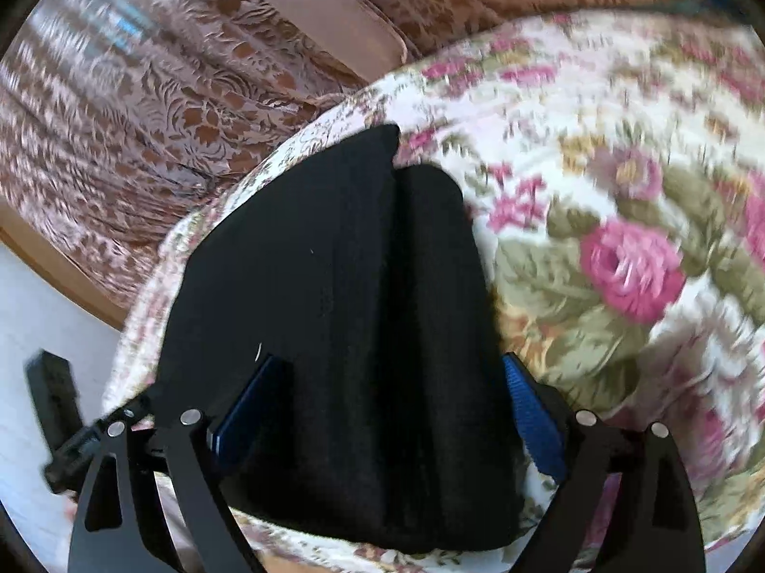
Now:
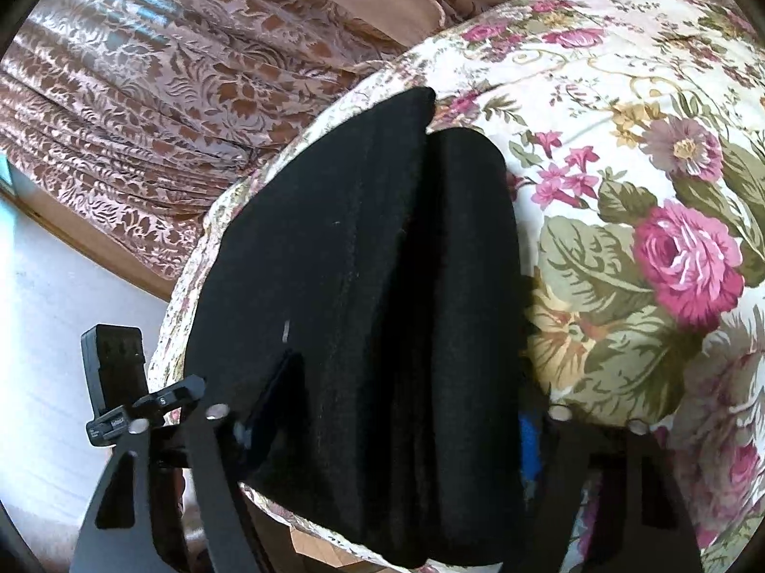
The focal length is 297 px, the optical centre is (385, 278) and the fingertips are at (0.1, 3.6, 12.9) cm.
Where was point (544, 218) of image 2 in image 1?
[498, 241]
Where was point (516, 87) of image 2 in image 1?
[472, 123]
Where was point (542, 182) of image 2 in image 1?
[495, 209]
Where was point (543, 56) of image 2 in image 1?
[498, 94]
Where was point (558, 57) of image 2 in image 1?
[512, 95]
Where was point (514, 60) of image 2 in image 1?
[471, 97]
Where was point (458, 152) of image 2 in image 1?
[425, 184]
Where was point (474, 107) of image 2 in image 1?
[432, 142]
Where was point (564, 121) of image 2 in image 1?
[516, 155]
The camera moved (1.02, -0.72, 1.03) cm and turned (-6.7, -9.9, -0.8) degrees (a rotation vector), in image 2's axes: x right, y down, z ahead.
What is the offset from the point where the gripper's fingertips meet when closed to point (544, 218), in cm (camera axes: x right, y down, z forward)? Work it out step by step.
Match in image 1: (498, 241)
Lens distortion: too large to triangulate
Depth by eye ~ 11.9 cm
Right of the camera ~ 7.3 cm
Down from the camera ~ -2.7 cm
Offset = (right, down, depth) - fingertips = (7.3, -2.7, 11.9) - (0.1, 3.6, 12.9) = (7.2, -6.3, -1.0) cm
Between the fingers? no
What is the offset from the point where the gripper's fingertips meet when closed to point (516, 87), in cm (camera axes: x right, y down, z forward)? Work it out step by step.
Match in image 1: (472, 123)
Lens distortion: too large to triangulate
Depth by eye ~ 17.5 cm
Right of the camera ~ 10.0 cm
Down from the camera ~ -14.6 cm
Offset = (right, down, depth) - fingertips = (10.0, -14.6, 17.5) - (0.1, 3.6, 12.9) = (9.9, -18.2, 4.6) cm
Between the fingers? no
